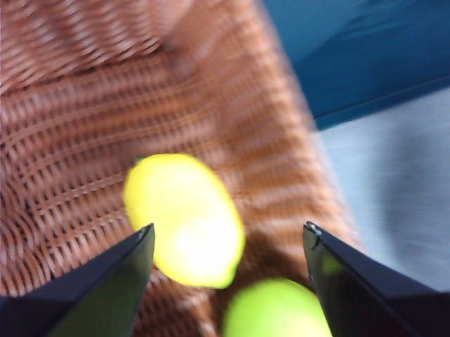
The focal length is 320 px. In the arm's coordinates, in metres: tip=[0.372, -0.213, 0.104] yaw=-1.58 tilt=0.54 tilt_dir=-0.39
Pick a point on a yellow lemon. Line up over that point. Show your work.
Yellow lemon: at (185, 220)
Spot straight below the gripper: (217, 229)
Gap right in the image ≈ -0.016 m
Gap up in the image ≈ 0.005 m
Image right, in the arm's axes = (cos(yaw), sin(yaw)) = (cos(-1.58), sin(-1.58)) = (-0.009, -1.000)
Image up, in the arm's axes = (-sin(yaw), cos(yaw)) = (1.000, -0.009)
Move = gap right × image right + gap up × image up = -0.016 × (-0.009, -1.000) + 0.005 × (1.000, -0.009) = (0.005, 0.016) m
Goal = tip + move = (0.372, -0.213) + (0.005, 0.016) = (0.377, -0.197) m
Length of the move = √(0.005² + 0.016²) = 0.017 m
Lined up to begin with (within 0.02 m)? 0.017 < 0.02, so yes
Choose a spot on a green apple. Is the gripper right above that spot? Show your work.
Green apple: at (278, 309)
Spot straight below the gripper: (217, 229)
Gap right in the image ≈ 0.031 m
Gap up in the image ≈ -0.041 m
Image right, in the arm's axes = (cos(yaw), sin(yaw)) = (cos(-1.58), sin(-1.58)) = (-0.009, -1.000)
Image up, in the arm's axes = (-sin(yaw), cos(yaw)) = (1.000, -0.009)
Move = gap right × image right + gap up × image up = 0.031 × (-0.009, -1.000) + (-0.041) × (1.000, -0.009) = (-0.041, -0.031) m
Goal = tip + move = (0.372, -0.213) + (-0.041, -0.031) = (0.331, -0.244) m
Length of the move = √((-0.041)² + (-0.031)²) = 0.051 m
Lined up (within 0.02 m)? 0.051 ≥ 0.02, so no
